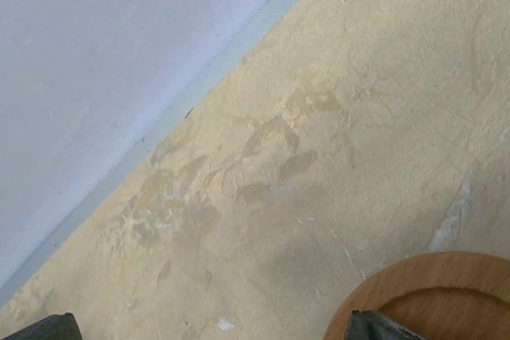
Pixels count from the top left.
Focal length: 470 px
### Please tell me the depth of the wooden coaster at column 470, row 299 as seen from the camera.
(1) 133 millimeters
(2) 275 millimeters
1

